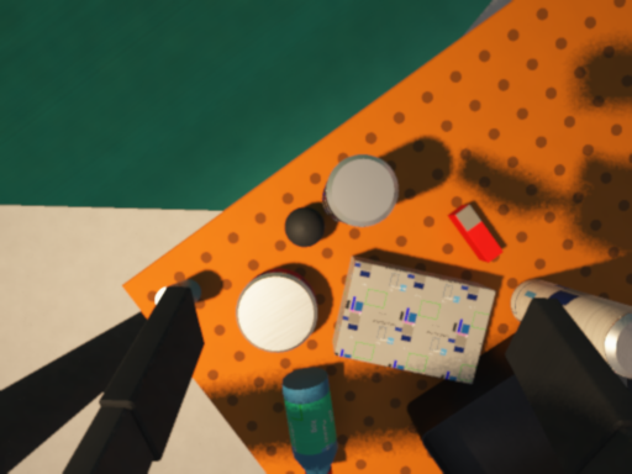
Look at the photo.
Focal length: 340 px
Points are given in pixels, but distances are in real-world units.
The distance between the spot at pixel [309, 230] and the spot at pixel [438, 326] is 0.164 meters.
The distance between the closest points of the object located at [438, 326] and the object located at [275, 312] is 0.025 meters.
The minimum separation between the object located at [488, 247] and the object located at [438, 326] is 0.025 meters.
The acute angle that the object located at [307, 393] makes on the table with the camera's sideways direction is 82 degrees.
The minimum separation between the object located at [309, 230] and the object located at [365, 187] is 0.007 meters.
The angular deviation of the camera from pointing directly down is 4 degrees.
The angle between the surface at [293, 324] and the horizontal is 0 degrees.
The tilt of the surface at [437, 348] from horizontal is 0 degrees.
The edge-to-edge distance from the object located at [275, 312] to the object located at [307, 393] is 0.034 meters.
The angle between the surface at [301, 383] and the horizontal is 89 degrees.
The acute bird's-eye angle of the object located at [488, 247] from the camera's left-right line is 53 degrees.
